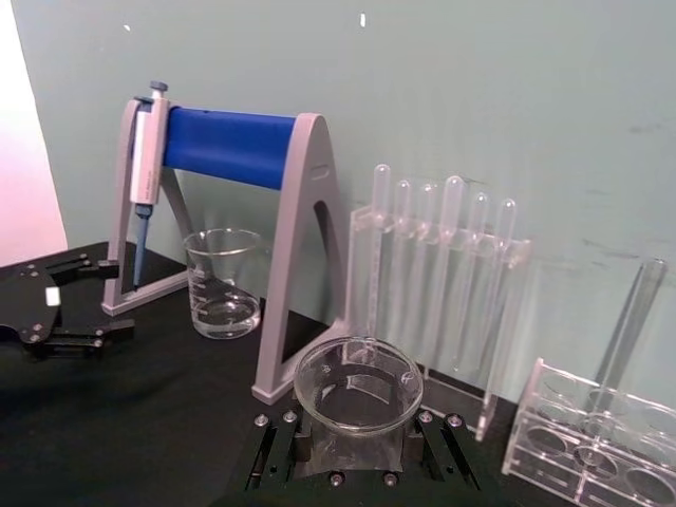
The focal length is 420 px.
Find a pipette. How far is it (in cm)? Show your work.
Position in the image: (153, 110)
Edges: (131, 184), (158, 187)
Size in the image = √((158 - 131)² + (187 - 184)²) = 27 px
Real size ≈ 3.0 cm
Distance from the camera = focal length · real size / size in the image = 420 · 3.0 / 27 = 46.7 cm
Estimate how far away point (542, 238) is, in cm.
36.4
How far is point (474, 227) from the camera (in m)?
0.35
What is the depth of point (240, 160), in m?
0.41
